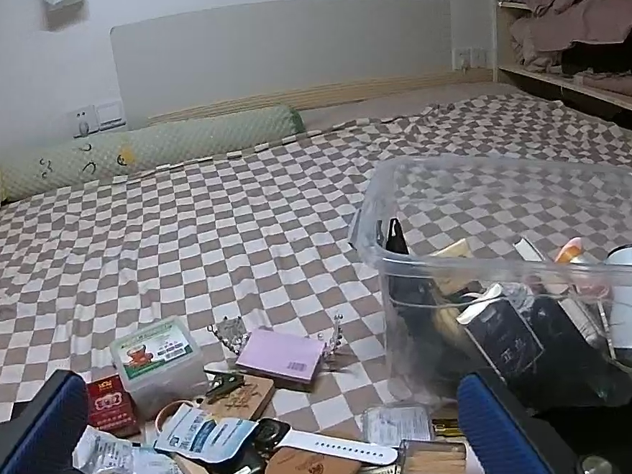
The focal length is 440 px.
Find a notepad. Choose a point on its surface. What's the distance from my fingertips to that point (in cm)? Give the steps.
Where the fingertips would meet: at (267, 362), depth ~ 13.1 cm
Notepad: at (282, 356), depth ~ 51.7 cm
Forward = object depth - fingertip depth = 51.7 - 13.1 = 38.6 cm
Right of the fingertips ~ 1.7 cm
Down from the fingertips ~ 9.5 cm
Straight-line distance = sqrt(forward**2 + right**2 + down**2) = sqrt(38.6**2 + 1.7**2 + 9.5**2) = 39.8 cm
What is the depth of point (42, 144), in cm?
119.1
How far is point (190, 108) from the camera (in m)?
1.280
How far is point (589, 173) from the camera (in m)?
0.468
